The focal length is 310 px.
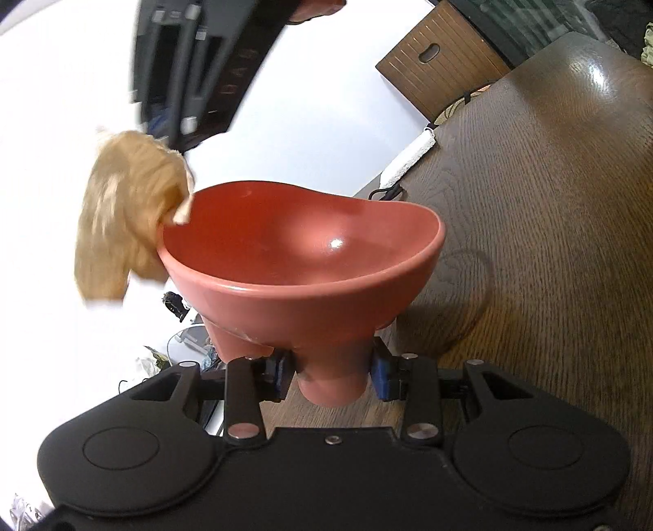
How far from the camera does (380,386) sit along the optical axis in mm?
106

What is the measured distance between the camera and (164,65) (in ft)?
0.33

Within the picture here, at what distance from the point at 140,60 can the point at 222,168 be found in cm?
78.2

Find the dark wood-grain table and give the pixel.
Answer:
(551, 245)

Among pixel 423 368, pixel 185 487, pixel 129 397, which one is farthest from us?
pixel 423 368

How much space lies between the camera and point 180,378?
0.08m

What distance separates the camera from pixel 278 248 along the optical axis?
20.1 centimetres

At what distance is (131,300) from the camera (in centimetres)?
61.9

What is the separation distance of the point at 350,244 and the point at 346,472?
0.539ft

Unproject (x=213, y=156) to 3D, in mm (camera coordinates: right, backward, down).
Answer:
(-364, -818, -348)

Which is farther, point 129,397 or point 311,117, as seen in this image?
point 311,117

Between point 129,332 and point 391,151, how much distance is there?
3.651 feet

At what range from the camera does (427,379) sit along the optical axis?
87mm

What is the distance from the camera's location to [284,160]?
36.69 inches

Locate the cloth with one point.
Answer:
(127, 216)

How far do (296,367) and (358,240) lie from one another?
10.2 centimetres

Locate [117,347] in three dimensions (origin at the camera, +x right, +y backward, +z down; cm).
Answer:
(-51.6, -57.5, 17.9)

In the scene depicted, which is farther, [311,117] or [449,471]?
[311,117]

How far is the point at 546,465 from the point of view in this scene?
41mm

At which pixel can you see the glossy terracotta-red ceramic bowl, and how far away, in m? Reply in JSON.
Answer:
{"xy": [301, 262], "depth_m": 0.203}
